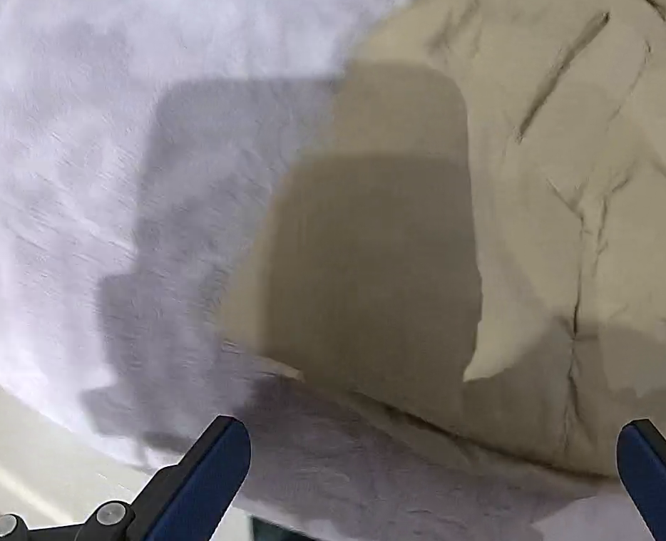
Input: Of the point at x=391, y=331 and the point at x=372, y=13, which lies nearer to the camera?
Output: It's the point at x=391, y=331.
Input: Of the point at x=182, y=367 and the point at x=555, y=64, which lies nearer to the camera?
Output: It's the point at x=182, y=367.
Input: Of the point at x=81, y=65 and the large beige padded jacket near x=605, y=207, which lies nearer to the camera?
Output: It's the point at x=81, y=65.
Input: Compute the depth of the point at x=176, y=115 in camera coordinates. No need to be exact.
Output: Approximately 14cm.
